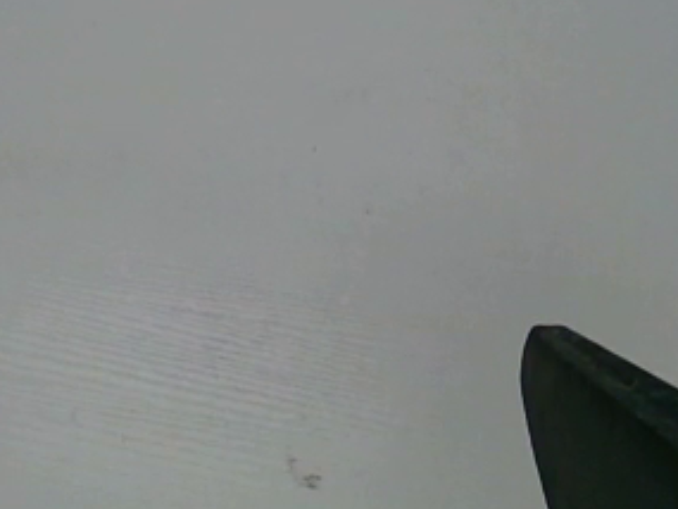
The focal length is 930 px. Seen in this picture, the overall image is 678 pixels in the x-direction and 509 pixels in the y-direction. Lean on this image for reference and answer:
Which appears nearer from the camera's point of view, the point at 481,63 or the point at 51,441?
the point at 51,441

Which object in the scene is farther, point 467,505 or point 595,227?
point 595,227

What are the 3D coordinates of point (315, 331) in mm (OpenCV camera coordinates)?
(-11, 35, 427)

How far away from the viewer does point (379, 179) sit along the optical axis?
451mm

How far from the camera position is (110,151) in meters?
0.433

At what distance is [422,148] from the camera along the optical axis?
0.458m

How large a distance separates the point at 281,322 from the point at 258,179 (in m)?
0.069

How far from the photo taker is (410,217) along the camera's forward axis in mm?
448

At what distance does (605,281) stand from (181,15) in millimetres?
244

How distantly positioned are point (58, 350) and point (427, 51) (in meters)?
0.233

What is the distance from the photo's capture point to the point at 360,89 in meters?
0.461

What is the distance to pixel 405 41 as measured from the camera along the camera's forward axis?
47.2 centimetres

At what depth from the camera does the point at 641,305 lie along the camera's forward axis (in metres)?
0.456

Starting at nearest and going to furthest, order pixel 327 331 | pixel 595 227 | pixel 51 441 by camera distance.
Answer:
pixel 51 441 → pixel 327 331 → pixel 595 227

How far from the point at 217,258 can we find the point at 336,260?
2.18 inches

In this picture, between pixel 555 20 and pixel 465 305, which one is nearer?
pixel 465 305

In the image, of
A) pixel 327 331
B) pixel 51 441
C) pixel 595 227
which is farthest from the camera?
pixel 595 227

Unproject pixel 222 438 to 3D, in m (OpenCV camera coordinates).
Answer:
(-0.052, 0.081, 0.408)

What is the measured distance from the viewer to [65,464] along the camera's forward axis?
0.395 meters

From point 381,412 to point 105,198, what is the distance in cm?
16.0

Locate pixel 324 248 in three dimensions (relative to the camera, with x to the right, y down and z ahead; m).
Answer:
(-0.007, -0.003, 0.437)

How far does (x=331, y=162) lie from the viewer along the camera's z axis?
1.473 feet

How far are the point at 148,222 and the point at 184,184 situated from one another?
0.025 m
